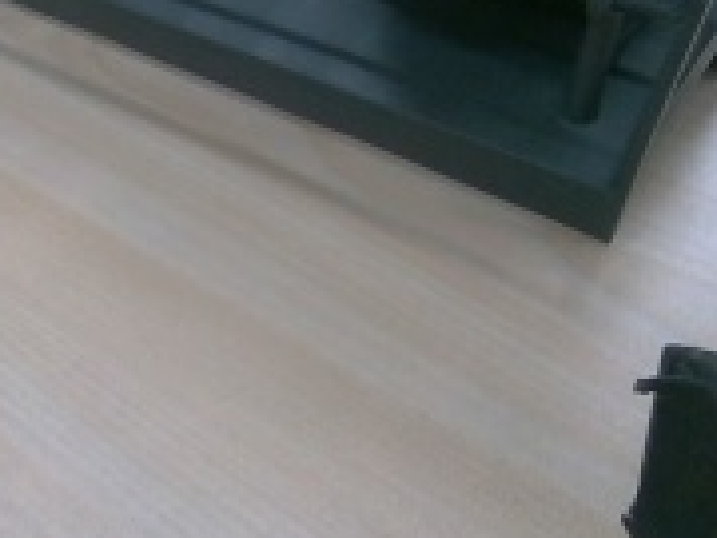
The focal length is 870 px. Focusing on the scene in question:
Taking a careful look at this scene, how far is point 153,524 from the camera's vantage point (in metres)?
0.146

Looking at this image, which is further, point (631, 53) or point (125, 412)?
point (631, 53)

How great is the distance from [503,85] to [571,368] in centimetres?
7.8

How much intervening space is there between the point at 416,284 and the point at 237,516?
0.231ft

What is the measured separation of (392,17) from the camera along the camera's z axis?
0.241m

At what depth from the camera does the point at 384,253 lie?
0.204 meters

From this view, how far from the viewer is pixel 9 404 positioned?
0.162m

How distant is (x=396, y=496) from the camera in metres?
0.155

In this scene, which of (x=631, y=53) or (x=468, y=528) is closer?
(x=468, y=528)

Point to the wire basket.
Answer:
[420,29]

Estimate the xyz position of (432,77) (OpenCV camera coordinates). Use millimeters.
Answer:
(17, -48, 229)

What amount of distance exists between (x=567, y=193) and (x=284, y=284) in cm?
6.9

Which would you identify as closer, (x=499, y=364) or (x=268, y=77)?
(x=499, y=364)

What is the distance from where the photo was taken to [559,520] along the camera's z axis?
15.5 cm

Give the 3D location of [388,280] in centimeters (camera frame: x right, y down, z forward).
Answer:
(0.6, 0.3, 19.7)

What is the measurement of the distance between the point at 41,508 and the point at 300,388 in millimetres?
55

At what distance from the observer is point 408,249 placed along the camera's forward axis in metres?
0.205

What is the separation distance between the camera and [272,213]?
0.212 metres
